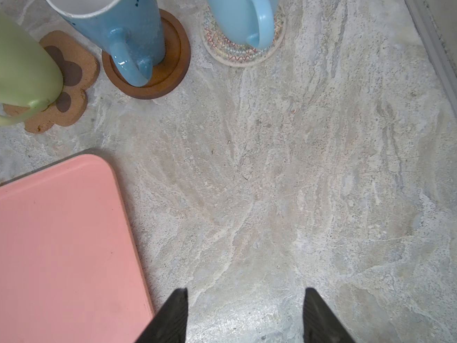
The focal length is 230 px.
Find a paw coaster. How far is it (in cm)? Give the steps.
Position in the image: (76, 61)
Edges: (56, 124), (72, 38)
Size in the image = √((72 − 56)² + (124 − 38)²) = 87 px
Physical size ≈ 10.8 cm
Depth = focal length × physical size ÷ size in the image = 230 × 10.8 ÷ 87 = 28.6 cm
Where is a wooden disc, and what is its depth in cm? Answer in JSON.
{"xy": [169, 71], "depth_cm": 28.6}
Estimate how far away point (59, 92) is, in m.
0.291
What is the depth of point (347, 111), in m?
0.278
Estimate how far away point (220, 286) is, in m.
0.263
